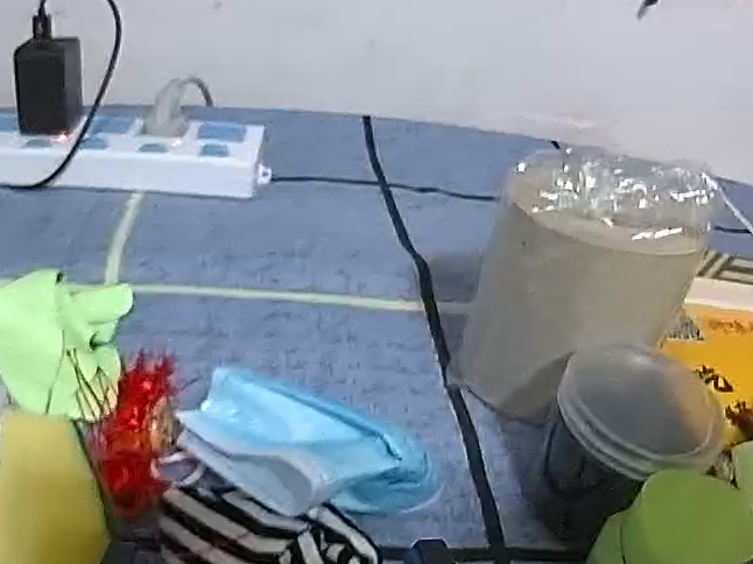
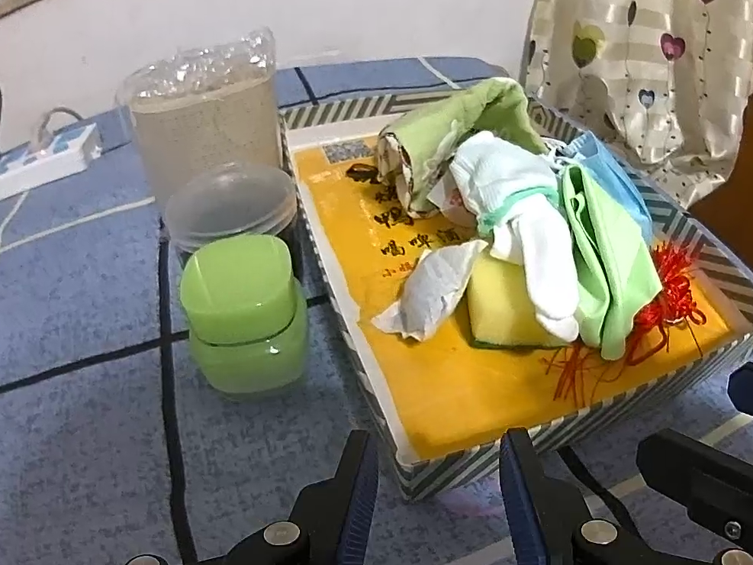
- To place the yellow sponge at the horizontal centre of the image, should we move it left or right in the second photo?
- left
